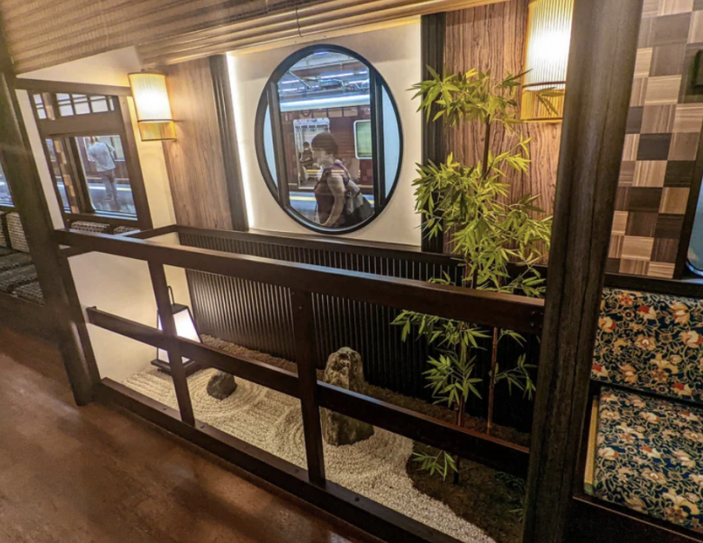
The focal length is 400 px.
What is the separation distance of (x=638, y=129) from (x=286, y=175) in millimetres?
2244

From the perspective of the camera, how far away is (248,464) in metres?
1.92

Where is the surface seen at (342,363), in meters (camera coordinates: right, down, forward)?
(-0.05, 0.58, 2.54)

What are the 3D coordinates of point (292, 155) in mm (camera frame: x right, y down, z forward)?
(-452, -894, 3083)

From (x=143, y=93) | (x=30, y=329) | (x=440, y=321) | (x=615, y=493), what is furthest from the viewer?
(x=30, y=329)

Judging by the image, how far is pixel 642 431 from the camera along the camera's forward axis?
5.22 feet

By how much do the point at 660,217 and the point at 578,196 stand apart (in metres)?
1.32

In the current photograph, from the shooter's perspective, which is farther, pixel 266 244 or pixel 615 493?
pixel 266 244

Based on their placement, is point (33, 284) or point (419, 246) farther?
point (33, 284)

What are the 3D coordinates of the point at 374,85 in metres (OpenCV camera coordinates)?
(0.15, -1.16, 2.46)

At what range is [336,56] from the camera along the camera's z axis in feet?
8.61

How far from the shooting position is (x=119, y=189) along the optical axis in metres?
4.83

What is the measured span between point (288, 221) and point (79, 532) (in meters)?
2.09

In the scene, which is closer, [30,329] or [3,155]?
[3,155]

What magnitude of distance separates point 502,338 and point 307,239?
152cm

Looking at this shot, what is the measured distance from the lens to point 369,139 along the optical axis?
2687 mm

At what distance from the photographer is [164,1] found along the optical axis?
5.51ft

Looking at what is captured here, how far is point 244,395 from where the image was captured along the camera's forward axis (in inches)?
120

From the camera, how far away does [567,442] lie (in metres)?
1.02

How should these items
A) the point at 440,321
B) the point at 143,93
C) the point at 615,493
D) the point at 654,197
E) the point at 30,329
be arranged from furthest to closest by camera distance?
1. the point at 30,329
2. the point at 143,93
3. the point at 440,321
4. the point at 654,197
5. the point at 615,493

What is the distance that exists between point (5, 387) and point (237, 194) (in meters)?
2.03

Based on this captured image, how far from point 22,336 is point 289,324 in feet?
7.85

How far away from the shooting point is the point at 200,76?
303 centimetres
